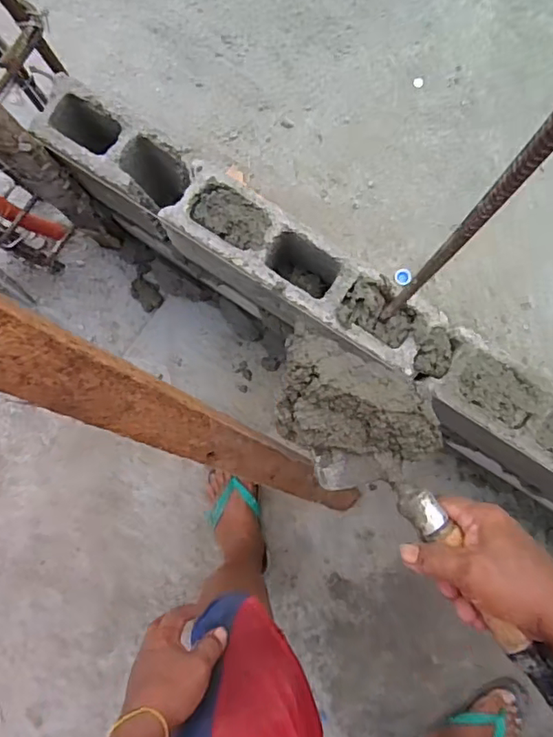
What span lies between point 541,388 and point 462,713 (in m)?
0.754

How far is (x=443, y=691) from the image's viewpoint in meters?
1.090

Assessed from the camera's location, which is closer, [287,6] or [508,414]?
[508,414]

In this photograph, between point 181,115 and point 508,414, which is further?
point 181,115

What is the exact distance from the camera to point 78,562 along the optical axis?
112.5 cm

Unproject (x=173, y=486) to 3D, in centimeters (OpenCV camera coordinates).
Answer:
(-21.5, 24.4, 116.4)

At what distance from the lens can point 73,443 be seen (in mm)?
1149

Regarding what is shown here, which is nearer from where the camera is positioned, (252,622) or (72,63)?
(252,622)

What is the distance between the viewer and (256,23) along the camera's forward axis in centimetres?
119.6

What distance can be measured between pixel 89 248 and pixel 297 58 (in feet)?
2.060

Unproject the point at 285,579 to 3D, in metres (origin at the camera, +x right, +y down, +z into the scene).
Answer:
(0.019, 0.419, 1.126)

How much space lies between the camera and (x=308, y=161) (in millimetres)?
1188

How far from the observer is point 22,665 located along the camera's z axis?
1129mm

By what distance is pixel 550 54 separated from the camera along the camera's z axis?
1.154 meters

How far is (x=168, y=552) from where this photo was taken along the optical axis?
1123mm

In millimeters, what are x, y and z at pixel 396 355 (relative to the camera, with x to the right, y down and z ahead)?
(150, -18, 688)

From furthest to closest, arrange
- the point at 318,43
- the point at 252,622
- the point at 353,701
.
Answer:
1. the point at 318,43
2. the point at 353,701
3. the point at 252,622

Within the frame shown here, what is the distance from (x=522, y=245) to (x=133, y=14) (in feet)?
3.274

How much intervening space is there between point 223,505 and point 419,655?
0.494 metres

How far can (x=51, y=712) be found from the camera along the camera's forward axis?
43.88 inches

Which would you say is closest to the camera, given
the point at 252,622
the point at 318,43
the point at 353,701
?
the point at 252,622

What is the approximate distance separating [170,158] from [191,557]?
0.769 m

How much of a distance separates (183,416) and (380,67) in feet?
3.370
